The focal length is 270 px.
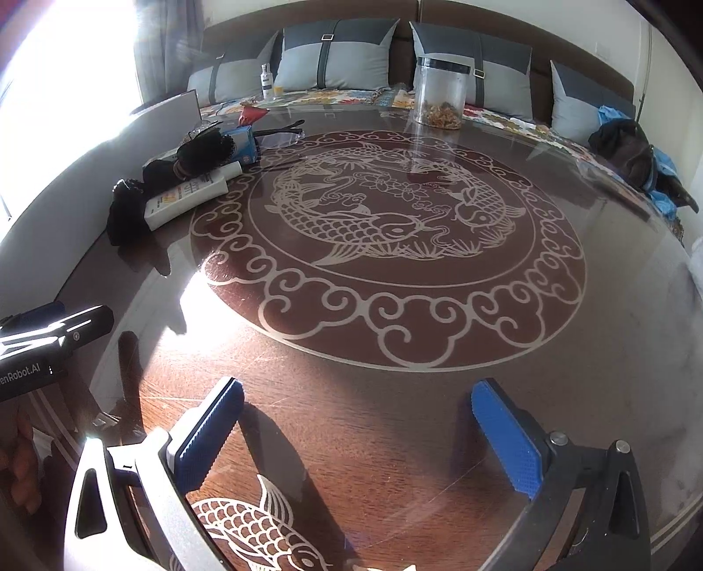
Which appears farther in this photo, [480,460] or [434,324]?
[434,324]

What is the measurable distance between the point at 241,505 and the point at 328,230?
0.555 ft

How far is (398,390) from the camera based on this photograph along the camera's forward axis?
115mm

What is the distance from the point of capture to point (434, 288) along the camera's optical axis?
15.0cm

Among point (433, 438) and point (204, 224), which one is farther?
point (204, 224)

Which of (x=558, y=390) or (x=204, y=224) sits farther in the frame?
(x=204, y=224)

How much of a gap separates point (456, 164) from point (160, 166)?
1.035 feet

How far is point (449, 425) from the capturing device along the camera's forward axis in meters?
0.10

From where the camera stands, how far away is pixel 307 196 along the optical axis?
20.9cm

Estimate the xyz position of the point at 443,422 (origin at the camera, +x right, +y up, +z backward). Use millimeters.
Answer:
(38, -52, -105)

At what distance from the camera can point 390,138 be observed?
30.2cm

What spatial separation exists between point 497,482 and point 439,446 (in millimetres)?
34

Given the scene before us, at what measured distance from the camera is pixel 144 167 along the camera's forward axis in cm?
21.2

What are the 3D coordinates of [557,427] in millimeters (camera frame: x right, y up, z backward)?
(101, -63, -97)

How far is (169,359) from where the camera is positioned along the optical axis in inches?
4.75

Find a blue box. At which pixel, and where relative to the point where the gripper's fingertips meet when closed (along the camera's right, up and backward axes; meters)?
(244, 142), offset (-0.120, 0.204, -0.104)

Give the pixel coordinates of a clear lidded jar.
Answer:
[439, 95]

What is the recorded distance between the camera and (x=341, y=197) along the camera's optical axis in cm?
20.8

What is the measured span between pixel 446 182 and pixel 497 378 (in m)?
0.19

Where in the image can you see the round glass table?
(395, 228)
